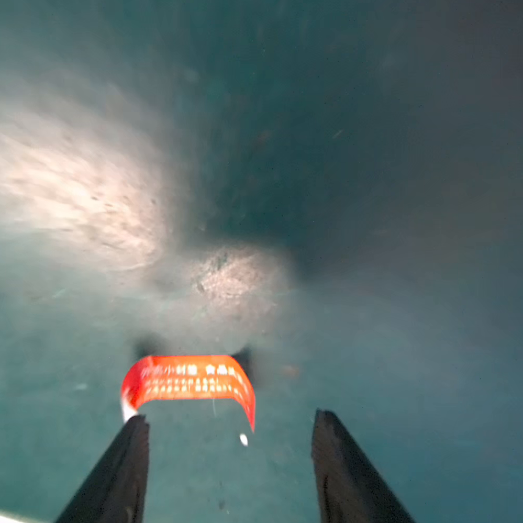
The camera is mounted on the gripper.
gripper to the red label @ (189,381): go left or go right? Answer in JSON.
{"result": "left"}
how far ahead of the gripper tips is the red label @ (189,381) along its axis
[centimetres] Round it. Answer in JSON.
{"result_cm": 4}
